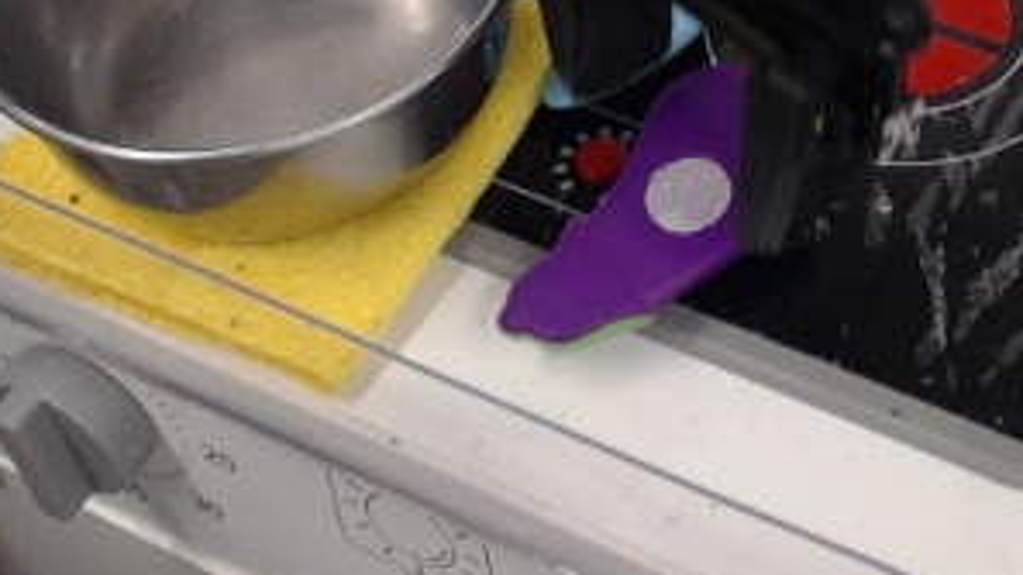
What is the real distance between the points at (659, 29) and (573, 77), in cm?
2.3
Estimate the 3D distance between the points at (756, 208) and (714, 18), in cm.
3.7
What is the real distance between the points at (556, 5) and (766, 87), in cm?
6.3
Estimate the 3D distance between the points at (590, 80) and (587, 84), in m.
0.001
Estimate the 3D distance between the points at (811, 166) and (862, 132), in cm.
1.3
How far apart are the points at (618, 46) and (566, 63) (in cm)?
1.2
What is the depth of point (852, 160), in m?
0.406
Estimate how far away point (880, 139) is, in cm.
37.1
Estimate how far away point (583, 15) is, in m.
0.419
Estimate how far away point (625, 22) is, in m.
0.430
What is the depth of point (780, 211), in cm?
39.0
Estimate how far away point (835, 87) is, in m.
0.371
